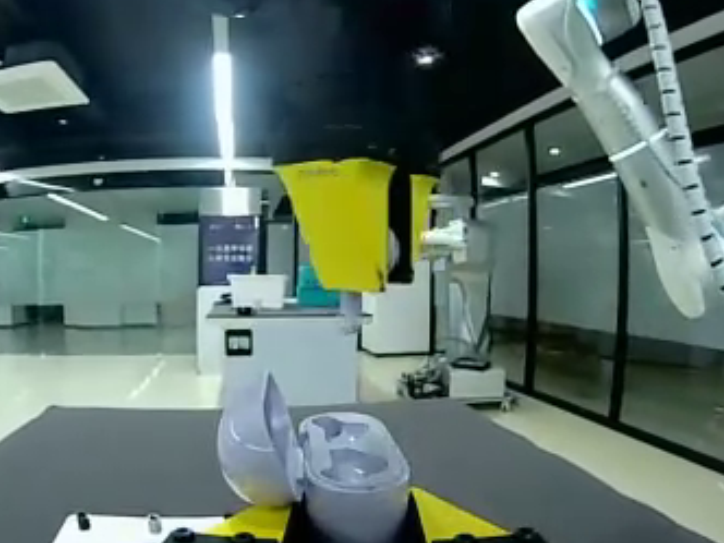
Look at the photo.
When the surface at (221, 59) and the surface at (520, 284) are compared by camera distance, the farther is the surface at (520, 284).
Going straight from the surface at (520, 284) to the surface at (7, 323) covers 5.68 m.
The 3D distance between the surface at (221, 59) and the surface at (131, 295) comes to 2.96 m.
